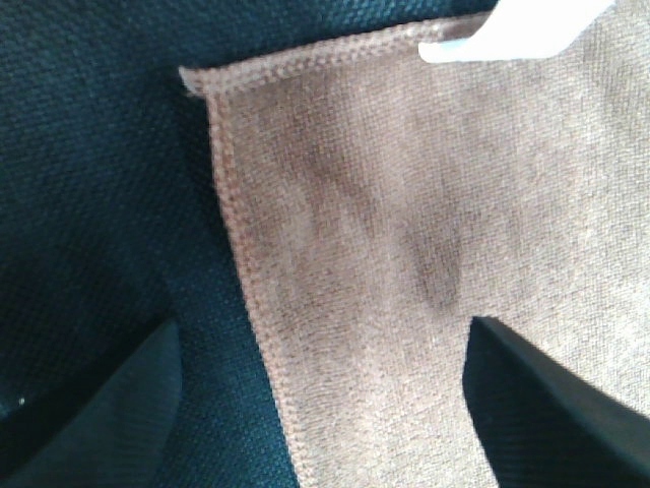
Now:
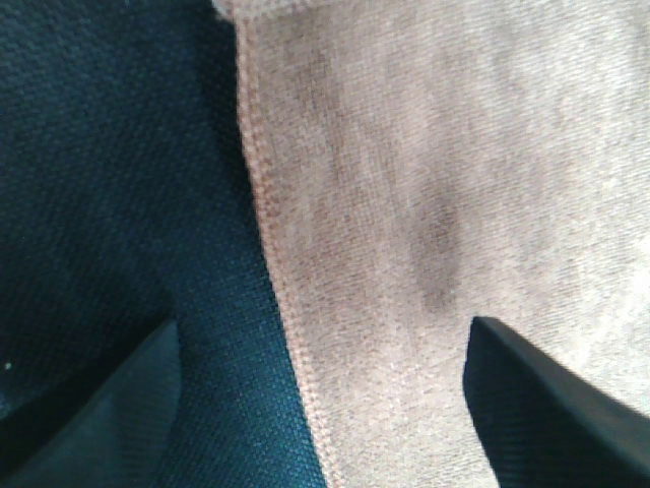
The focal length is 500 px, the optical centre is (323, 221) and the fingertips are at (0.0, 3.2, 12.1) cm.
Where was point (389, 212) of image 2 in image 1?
[370, 265]
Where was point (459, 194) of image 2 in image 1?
[436, 245]
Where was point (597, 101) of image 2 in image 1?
[567, 156]
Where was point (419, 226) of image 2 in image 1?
[400, 277]
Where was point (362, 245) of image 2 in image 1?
[344, 298]
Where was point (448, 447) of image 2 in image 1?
out of view
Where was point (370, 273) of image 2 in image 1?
[352, 325]
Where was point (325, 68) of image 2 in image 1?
[301, 132]
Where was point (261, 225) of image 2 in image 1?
[242, 280]
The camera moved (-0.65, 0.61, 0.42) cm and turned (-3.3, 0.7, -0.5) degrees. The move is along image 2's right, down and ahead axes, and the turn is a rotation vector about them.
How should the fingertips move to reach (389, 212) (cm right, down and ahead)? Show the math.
Match in image 1: (370, 265)
Lens distortion: small
Without the rotation = (370, 265) rotated by (3.3, -0.7, 0.5) degrees = (363, 236)
Disparity in x = 363 - 389 = -26 px
Pixels from centre = 363 - 323 = 40 px
Depth = (focal length · move right - pixels from centre · move ahead) / disparity = (500 · (-0.65) - 40 · 0.42) / (-26) = (-325 - 16.8) / (-26) = -341.8 / (-26) = 13.1 cm
Right of the camera = (x - centre x) · depth / focal length = (389 - 323) · 13.1 / 500 = 1.7 cm
Down from the camera = (y - centre y) · depth / focal length = (212 - 221) · 13.1 / 500 = -0.2 cm
Offset = (right, down, depth) - fingertips = (1.7, -0.2, 13.1) - (0.0, 3.2, 12.1) = (1.7, -3.4, 1.0) cm
Between the fingers? no
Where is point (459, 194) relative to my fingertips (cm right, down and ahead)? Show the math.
Match in image 1: (436, 245)
Lens distortion: small
Without the rotation = (436, 245) rotated by (3.3, -0.7, 0.5) degrees = (429, 217)
Disparity in x = 429 - 459 = -30 px
Pixels from centre = 429 - 323 = 106 px
Depth = (focal length · move right - pixels from centre · move ahead) / disparity = (500 · (-0.65) - 106 · 0.42) / (-30) = (-325 - 44.52) / (-30) = -369.52 / (-30) = 12.3 cm
Right of the camera = (x - centre x) · depth / focal length = (459 - 323) · 12.3 / 500 = 3.3 cm
Down from the camera = (y - centre y) · depth / focal length = (194 - 221) · 12.3 / 500 = -0.7 cm
Offset = (right, down, depth) - fingertips = (3.3, -0.7, 12.3) - (0.0, 3.2, 12.1) = (3.3, -3.9, 0.2) cm
Between the fingers? no
